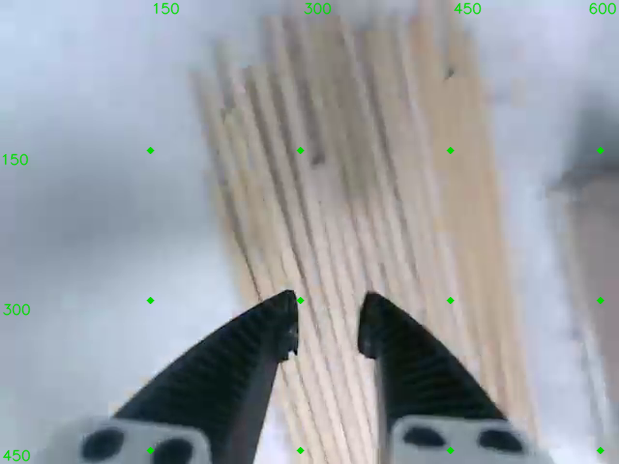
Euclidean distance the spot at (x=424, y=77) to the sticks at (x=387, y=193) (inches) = 1.9
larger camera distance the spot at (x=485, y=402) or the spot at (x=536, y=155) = spot at (x=536, y=155)
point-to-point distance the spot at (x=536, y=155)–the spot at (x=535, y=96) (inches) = 1.0
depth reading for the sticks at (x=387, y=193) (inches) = 7.0
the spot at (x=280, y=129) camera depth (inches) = 6.6
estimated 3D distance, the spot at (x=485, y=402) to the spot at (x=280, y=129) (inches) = 4.7
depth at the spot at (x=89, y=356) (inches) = 6.5
